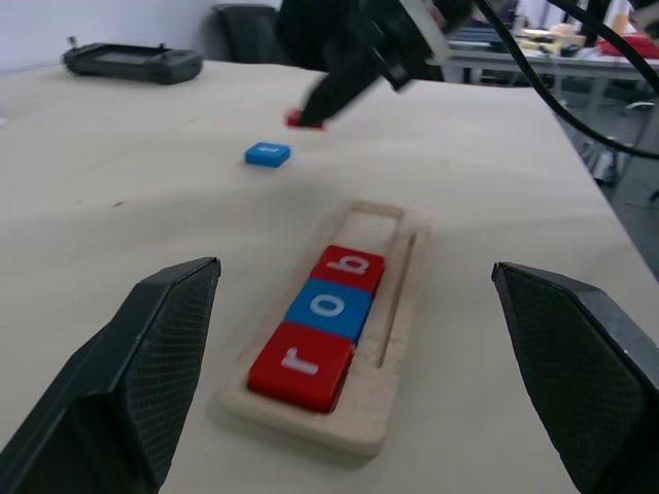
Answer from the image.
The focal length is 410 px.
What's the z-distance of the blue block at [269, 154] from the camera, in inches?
14.1 in
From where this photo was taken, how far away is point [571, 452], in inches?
2.8 in
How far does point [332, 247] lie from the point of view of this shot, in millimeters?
231 mm
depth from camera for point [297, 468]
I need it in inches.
5.5 in
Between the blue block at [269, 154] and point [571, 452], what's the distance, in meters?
0.327 m
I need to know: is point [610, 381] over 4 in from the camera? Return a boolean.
False
